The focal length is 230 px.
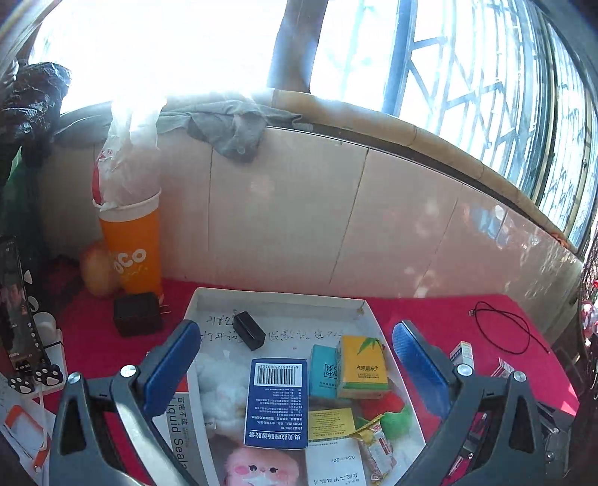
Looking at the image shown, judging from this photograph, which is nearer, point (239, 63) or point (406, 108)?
point (239, 63)

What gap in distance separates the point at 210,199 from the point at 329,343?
25.4cm

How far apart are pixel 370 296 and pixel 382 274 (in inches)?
2.01

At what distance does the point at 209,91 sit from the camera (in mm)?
228

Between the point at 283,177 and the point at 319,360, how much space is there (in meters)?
0.227

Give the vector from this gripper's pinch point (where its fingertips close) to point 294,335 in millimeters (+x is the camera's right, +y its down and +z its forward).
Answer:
(-2, 79, 174)

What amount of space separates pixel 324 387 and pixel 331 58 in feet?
1.734

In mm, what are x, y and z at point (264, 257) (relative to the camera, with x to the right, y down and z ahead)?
(-48, 5, 340)

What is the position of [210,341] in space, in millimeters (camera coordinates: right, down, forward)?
(-111, 113, 266)

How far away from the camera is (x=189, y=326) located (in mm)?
93

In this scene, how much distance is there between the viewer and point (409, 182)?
30.2 cm

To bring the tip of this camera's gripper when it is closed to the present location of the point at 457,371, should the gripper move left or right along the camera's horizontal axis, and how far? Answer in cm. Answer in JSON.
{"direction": "right", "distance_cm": 5.8}

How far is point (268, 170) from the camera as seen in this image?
0.901ft

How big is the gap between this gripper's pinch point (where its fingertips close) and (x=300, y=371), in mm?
77

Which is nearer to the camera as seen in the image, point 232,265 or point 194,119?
point 194,119

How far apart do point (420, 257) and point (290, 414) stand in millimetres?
348

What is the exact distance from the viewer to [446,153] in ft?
1.036

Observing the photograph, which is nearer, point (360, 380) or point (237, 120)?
point (360, 380)

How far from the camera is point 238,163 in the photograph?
0.264 m

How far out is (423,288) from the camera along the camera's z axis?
1.386ft

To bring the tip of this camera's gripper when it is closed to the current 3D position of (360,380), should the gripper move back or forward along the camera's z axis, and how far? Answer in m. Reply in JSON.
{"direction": "forward", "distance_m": 0.066}

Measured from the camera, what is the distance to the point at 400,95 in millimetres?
365

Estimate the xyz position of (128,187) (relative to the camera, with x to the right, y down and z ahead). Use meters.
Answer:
(-0.160, -0.062, 0.171)

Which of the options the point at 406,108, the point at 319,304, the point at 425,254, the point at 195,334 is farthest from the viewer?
the point at 406,108

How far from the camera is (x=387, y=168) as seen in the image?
0.946 ft

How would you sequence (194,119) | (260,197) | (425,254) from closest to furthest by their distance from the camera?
(194,119) < (260,197) < (425,254)

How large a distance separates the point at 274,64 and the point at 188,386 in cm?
46.4
